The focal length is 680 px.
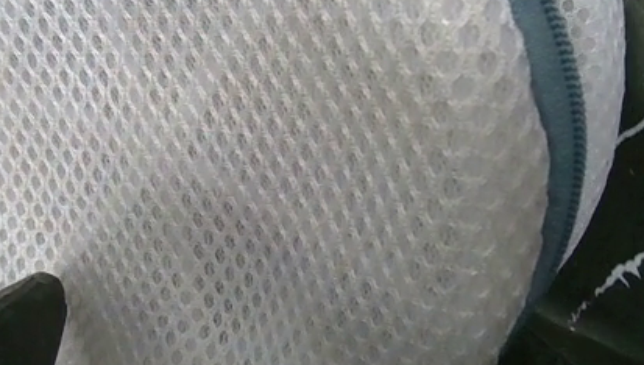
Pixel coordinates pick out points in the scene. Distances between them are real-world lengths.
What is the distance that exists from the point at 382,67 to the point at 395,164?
14 millimetres

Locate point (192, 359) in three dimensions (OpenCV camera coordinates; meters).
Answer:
(-0.025, 0.035, 0.130)

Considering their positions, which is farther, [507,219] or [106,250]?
[106,250]

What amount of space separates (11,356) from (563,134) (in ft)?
0.317

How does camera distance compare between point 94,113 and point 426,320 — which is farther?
point 94,113

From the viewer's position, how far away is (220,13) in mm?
110

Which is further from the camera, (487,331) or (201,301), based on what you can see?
(201,301)

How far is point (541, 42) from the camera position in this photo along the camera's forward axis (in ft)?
0.302

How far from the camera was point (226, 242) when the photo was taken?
12.2cm

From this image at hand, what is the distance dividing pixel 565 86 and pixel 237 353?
74 mm

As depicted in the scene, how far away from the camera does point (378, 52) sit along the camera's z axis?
3.92 inches

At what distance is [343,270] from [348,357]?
0.016m

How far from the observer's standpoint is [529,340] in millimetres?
102

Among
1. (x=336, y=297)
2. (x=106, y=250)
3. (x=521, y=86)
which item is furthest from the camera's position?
(x=106, y=250)

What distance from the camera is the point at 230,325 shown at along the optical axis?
0.411 feet

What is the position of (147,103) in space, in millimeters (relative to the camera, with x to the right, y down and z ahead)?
(-32, -14, 122)

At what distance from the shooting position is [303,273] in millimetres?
116

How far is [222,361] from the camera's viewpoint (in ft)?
0.418

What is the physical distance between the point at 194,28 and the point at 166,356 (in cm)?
6.4

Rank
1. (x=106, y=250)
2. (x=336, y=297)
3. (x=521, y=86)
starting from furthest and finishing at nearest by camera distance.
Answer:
(x=106, y=250), (x=336, y=297), (x=521, y=86)

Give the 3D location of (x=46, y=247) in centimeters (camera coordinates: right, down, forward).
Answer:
(-5.9, 1.4, 14.1)

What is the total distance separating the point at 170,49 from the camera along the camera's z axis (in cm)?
11.7

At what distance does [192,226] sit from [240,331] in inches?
0.84
